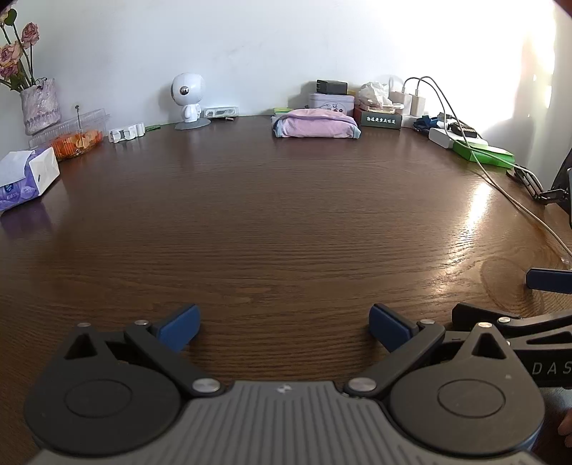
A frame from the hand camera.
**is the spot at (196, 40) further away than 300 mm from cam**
Yep.

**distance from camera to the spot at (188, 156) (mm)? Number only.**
379

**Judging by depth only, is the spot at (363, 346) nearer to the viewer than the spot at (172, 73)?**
Yep.

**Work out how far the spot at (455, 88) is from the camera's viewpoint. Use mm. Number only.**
541

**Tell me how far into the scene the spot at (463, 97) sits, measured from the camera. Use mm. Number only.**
553

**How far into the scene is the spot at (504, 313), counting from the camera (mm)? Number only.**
100

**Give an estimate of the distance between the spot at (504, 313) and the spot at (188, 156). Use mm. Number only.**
419

